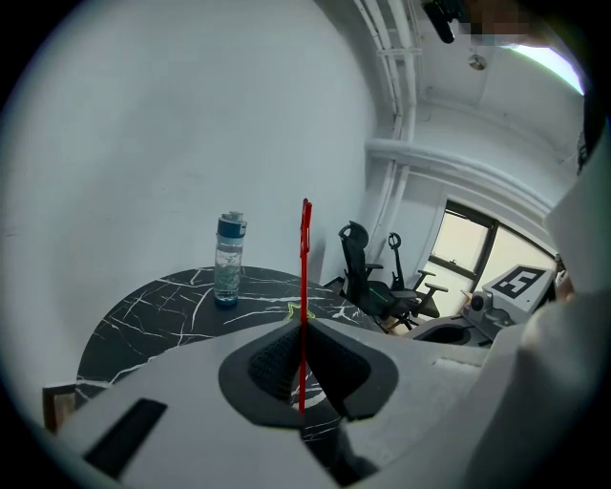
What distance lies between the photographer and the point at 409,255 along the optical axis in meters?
1.72

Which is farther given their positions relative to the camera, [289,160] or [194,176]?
[289,160]

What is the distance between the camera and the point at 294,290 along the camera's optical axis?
1.789 feet

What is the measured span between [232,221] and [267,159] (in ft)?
1.72

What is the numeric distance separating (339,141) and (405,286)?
1980 millimetres

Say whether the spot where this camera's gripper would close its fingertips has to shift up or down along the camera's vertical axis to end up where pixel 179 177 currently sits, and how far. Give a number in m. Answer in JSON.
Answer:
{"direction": "up", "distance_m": 0.300}

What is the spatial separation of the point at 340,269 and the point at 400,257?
2.946ft

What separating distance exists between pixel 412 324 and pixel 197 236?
2301 millimetres

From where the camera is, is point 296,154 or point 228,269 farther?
point 296,154

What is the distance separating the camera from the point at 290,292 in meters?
0.53

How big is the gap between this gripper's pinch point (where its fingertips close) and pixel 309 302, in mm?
416

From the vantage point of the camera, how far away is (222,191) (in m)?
0.55

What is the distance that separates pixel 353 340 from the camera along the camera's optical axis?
0.216 ft

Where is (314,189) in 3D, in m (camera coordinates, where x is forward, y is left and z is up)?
(1.052, -0.075, 0.433)

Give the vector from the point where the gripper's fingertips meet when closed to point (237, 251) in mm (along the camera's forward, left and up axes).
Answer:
(228, 175, 40)

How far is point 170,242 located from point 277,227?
588 millimetres

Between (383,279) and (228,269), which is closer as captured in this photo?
(228,269)

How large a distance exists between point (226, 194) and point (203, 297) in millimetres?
436

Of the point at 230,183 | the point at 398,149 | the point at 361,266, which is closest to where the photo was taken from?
the point at 230,183

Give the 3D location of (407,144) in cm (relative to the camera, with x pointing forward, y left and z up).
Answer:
(118.8, -112.4, 111.8)

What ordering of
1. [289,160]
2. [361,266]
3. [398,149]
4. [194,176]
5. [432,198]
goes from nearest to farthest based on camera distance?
[194,176], [289,160], [361,266], [398,149], [432,198]

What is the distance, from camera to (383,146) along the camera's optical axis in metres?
1.37

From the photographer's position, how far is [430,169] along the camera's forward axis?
1324 mm

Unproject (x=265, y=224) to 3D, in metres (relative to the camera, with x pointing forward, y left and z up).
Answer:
(0.818, 0.227, 0.125)

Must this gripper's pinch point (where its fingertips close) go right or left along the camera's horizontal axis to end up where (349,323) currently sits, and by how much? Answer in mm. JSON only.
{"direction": "right", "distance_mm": 143}

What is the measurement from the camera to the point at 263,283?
1.762ft

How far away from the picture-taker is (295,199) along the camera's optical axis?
93.4cm
